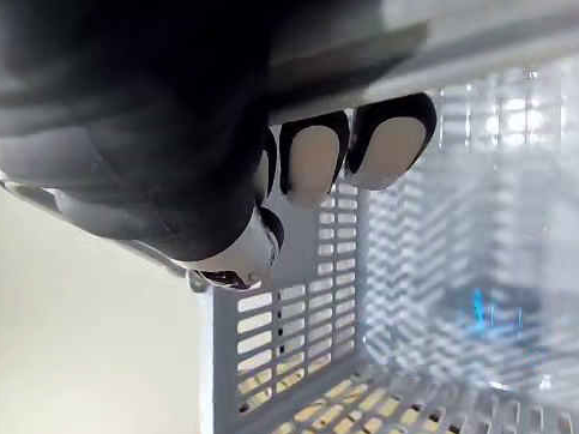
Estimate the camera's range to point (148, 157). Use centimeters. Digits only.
5.6
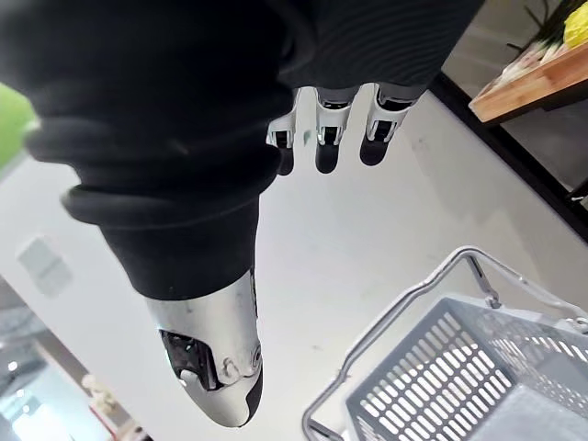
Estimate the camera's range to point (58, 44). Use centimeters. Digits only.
4.0
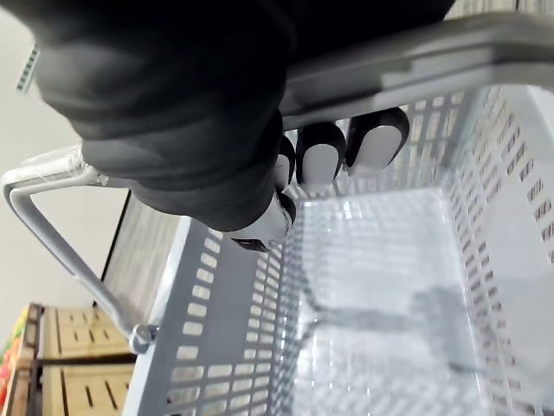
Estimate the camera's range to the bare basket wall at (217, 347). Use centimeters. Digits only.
24.5
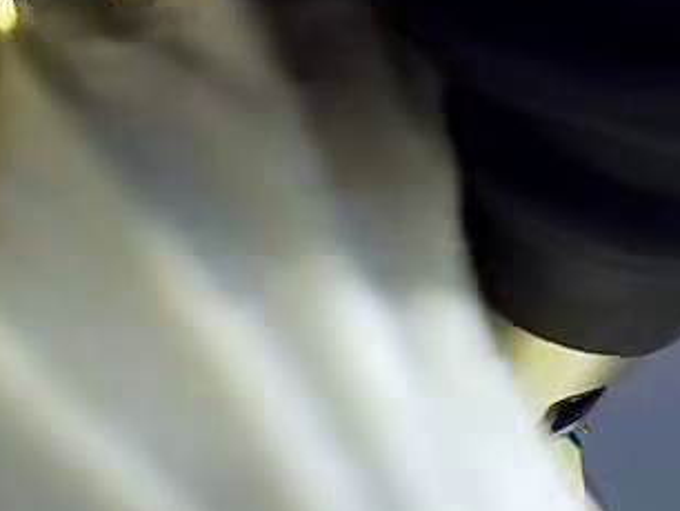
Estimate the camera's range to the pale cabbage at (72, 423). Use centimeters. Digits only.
6.0
